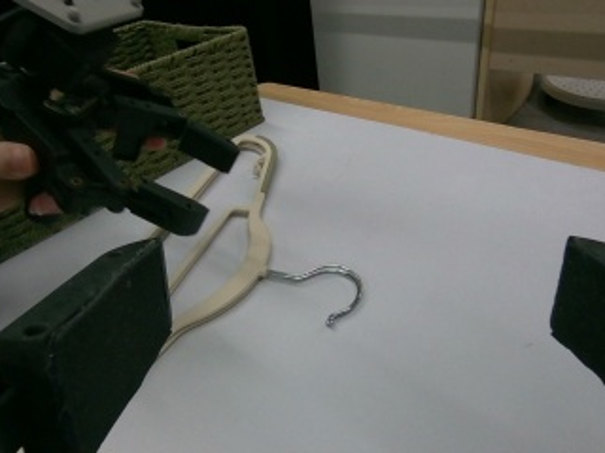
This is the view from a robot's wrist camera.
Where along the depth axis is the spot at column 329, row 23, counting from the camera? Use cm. The spot at column 329, row 23 sits about 168.6 cm away.
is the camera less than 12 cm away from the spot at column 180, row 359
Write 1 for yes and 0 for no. 0
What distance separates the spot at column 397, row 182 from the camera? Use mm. Roughly 402 mm.
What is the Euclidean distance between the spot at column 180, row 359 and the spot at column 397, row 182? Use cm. Just about 25.3 cm.
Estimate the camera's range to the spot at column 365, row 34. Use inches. Estimated at 63.3 in.
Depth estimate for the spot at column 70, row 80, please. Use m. It's about 0.241 m away.
